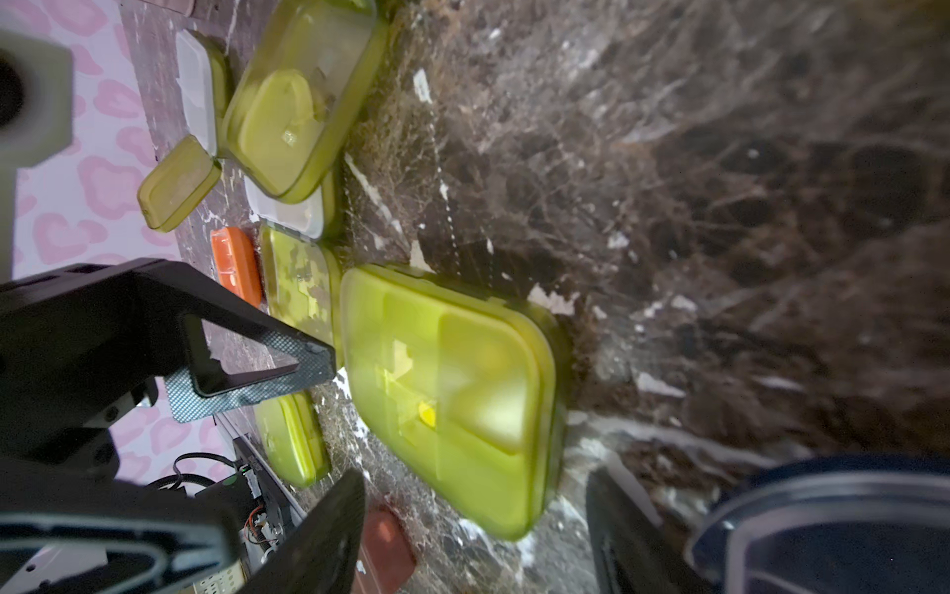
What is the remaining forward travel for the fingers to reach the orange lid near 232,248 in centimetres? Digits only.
18
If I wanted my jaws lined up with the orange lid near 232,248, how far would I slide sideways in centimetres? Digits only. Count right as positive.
-19
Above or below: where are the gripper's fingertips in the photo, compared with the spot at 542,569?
above
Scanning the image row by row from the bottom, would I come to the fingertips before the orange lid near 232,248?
yes
